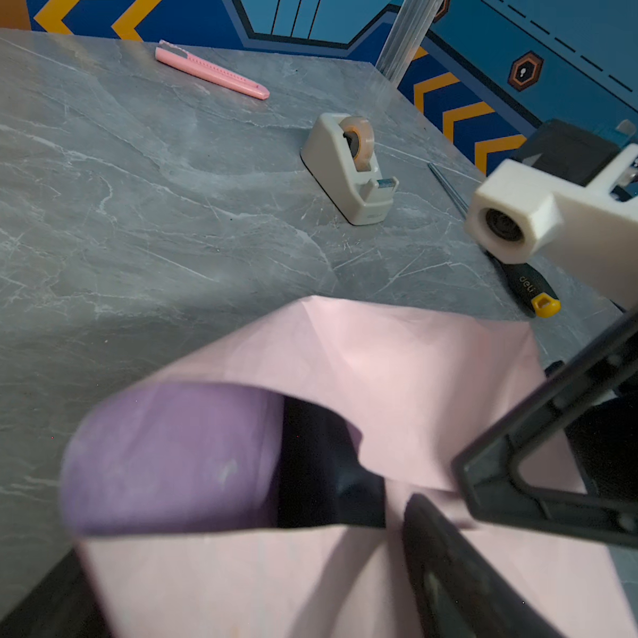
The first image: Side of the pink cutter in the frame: left.
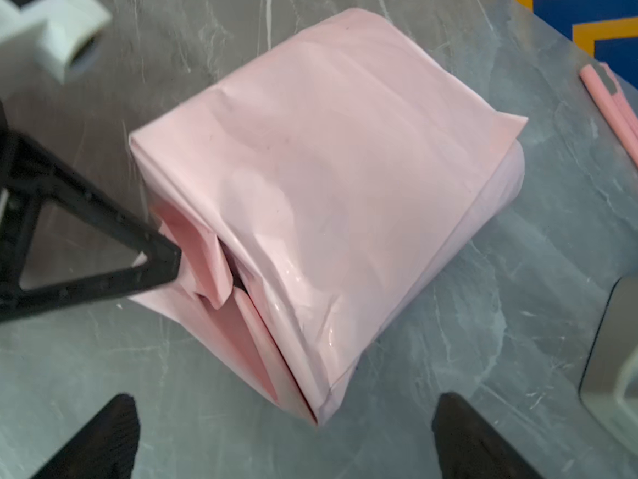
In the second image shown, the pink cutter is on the right.
